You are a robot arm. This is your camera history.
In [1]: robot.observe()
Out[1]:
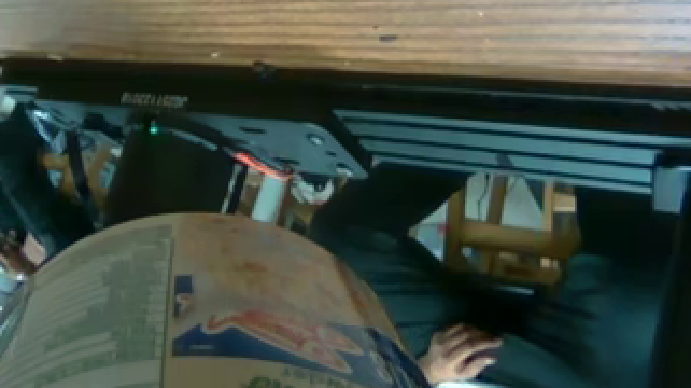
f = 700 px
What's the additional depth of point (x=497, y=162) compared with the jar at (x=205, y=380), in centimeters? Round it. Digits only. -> 27
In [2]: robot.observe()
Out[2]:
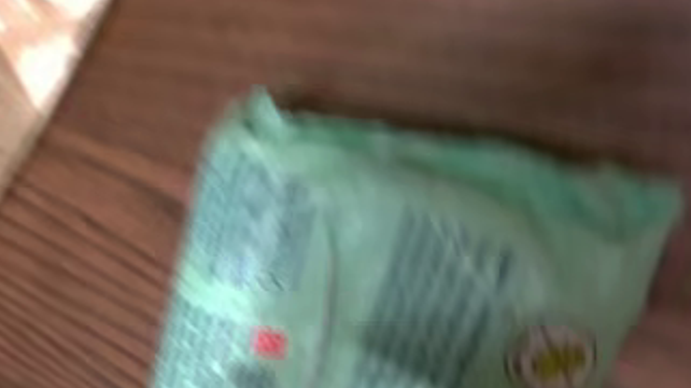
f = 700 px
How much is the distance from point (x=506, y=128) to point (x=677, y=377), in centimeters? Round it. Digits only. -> 5
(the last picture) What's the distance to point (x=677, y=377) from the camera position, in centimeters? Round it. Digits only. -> 13
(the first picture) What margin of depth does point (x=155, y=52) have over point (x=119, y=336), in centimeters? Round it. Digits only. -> 29
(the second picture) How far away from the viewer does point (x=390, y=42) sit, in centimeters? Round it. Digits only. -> 14
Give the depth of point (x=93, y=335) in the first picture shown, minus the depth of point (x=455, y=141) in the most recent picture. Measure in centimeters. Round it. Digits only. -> -6
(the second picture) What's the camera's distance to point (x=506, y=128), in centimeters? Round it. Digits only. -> 13
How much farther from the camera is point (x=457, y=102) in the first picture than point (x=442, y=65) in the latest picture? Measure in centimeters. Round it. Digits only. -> 17
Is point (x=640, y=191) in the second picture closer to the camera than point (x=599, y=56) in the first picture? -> yes
